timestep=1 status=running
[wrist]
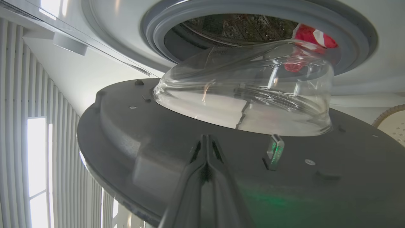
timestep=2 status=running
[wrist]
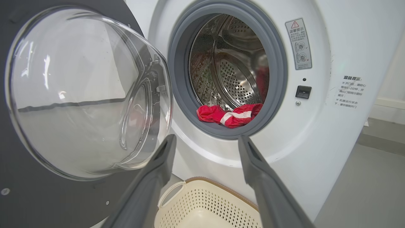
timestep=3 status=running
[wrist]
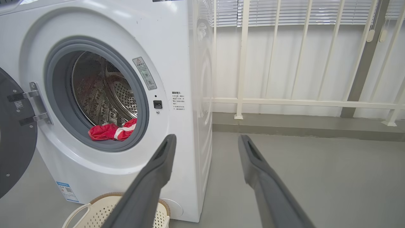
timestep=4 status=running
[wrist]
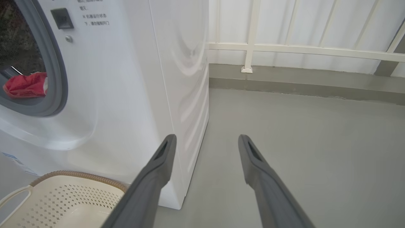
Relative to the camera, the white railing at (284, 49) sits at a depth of 39.8 inches.
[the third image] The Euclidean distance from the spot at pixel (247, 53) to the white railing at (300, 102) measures 23.0 inches.
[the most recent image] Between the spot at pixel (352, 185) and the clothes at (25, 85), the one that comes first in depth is the clothes at (25, 85).
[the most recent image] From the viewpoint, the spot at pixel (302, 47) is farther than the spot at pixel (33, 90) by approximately 25.3 inches.
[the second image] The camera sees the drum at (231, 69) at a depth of 30.6 inches.
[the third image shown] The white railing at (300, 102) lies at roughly 49.4 inches from the camera.
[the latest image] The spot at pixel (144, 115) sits 8.8 inches from the camera.
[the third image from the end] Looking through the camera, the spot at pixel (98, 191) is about 10.9 inches away.
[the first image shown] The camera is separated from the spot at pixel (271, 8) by 4.6 inches.
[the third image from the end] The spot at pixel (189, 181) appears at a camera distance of 20.5 inches.
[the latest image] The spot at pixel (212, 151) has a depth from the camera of 24.6 inches.
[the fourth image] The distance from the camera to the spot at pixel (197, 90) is 18.8 inches.
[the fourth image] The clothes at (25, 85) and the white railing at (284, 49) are 46.9 inches apart.
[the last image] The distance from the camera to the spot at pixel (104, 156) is 12.6 inches.
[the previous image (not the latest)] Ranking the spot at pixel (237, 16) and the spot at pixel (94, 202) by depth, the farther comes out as the spot at pixel (237, 16).
